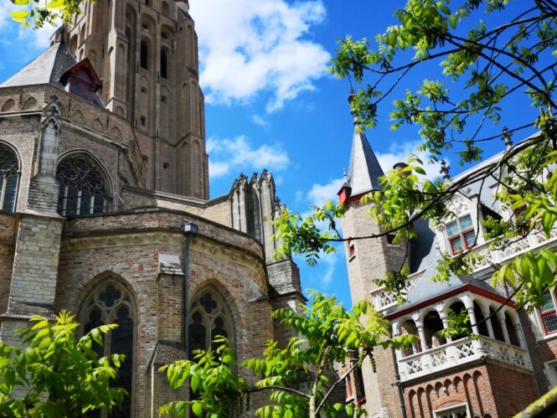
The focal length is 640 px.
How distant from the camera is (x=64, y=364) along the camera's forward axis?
17.0 ft

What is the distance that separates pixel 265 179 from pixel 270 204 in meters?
1.33

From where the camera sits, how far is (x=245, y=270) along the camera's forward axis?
1979 centimetres

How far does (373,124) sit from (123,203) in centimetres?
1916

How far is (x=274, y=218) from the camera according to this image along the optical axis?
24219 mm

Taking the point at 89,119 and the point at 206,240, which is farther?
the point at 89,119

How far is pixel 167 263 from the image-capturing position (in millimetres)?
17650

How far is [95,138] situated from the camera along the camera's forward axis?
1035 inches

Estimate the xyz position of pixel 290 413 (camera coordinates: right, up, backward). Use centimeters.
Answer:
(11, -188, -585)

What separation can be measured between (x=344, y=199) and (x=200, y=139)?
20832mm

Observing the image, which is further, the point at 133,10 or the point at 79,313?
the point at 133,10

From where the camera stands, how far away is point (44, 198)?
1774cm

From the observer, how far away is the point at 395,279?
24.7 ft

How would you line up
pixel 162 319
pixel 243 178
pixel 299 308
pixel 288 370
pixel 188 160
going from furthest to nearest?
pixel 188 160, pixel 243 178, pixel 299 308, pixel 162 319, pixel 288 370

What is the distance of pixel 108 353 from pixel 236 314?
399 cm

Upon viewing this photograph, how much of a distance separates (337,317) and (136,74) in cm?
4122

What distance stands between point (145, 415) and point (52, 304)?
146 inches

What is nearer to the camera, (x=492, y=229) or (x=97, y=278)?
(x=492, y=229)

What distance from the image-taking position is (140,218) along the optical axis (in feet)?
60.6

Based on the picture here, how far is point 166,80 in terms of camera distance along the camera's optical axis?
4757cm

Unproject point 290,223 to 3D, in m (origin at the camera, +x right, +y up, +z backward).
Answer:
(0.12, -0.15, -6.90)

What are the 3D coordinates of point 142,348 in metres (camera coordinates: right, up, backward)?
(-3.52, -3.63, -16.33)

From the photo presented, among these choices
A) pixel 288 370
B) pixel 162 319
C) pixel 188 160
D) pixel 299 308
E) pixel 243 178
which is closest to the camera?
pixel 288 370
